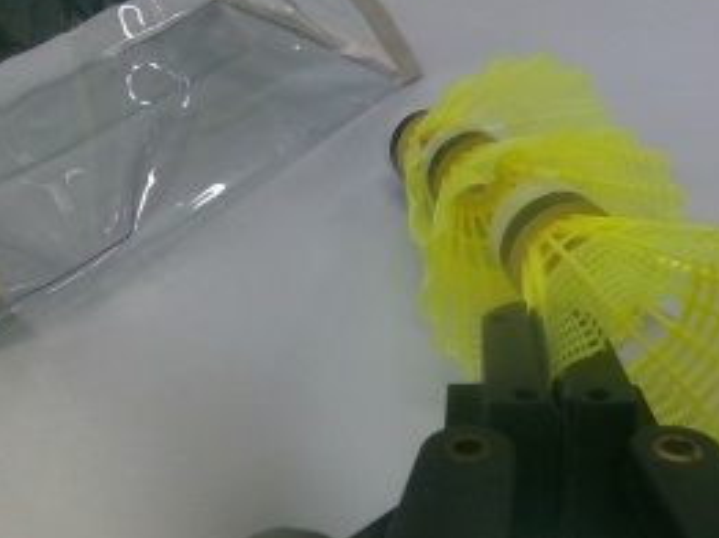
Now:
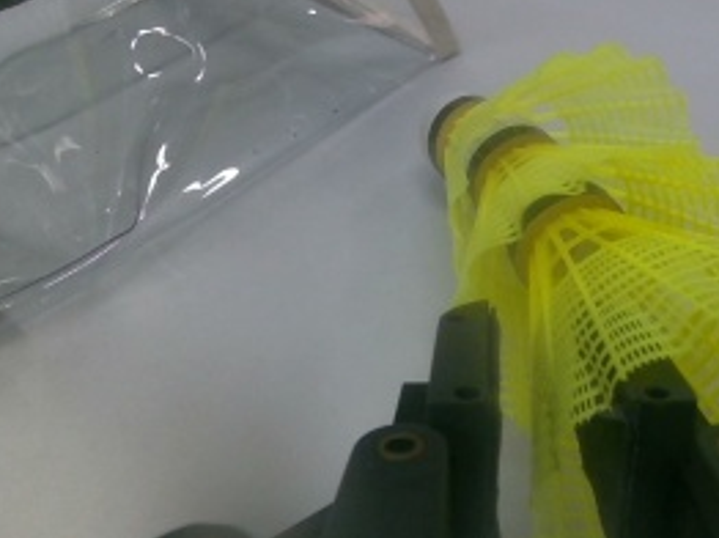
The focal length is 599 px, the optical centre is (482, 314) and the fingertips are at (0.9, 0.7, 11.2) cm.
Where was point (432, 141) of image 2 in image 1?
[393, 151]
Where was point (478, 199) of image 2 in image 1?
[437, 197]
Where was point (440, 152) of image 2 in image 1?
[401, 160]
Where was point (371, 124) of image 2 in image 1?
[343, 141]
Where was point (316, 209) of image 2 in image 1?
[292, 216]
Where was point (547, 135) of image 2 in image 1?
[490, 136]
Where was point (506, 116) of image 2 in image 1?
[455, 124]
